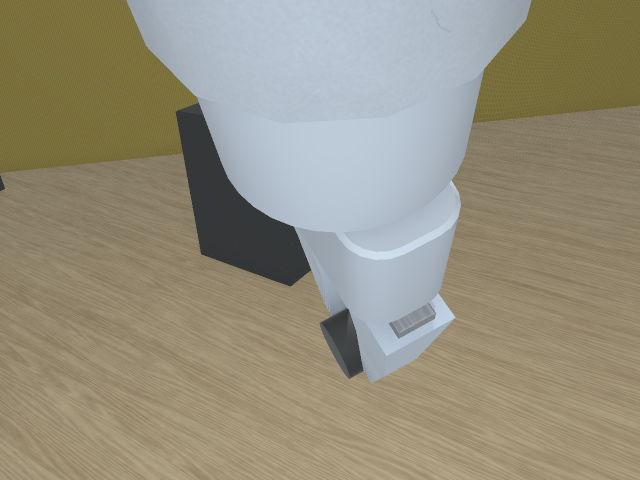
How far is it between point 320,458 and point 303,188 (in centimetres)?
141.4

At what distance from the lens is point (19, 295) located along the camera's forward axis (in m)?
2.139

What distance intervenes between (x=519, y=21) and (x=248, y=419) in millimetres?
1556

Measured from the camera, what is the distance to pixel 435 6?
8.3 centimetres

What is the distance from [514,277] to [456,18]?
2.117 metres

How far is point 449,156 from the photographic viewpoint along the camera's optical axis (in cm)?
13.4

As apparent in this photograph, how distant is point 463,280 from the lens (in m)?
2.078

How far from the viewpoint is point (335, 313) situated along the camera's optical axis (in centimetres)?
31.3

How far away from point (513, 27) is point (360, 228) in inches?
2.27

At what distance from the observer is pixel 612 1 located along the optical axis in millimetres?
3379

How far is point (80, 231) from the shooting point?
2.571 m

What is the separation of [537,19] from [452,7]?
3.734 m

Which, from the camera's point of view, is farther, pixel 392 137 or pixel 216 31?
pixel 392 137

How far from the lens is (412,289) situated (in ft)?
0.542

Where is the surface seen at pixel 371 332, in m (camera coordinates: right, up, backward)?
(0.017, -0.031, -0.188)

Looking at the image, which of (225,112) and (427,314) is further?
(427,314)

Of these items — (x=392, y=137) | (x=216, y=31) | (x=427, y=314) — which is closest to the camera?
(x=216, y=31)

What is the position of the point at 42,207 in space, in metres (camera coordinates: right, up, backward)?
(-1.384, 0.162, -2.818)

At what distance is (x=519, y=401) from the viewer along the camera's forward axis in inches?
61.26

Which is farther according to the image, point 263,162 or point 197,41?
point 263,162

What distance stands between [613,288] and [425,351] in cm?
76.5

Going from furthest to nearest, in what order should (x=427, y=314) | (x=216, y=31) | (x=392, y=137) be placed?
(x=427, y=314), (x=392, y=137), (x=216, y=31)

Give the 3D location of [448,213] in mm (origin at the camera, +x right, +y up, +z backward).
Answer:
(33, 7, -146)
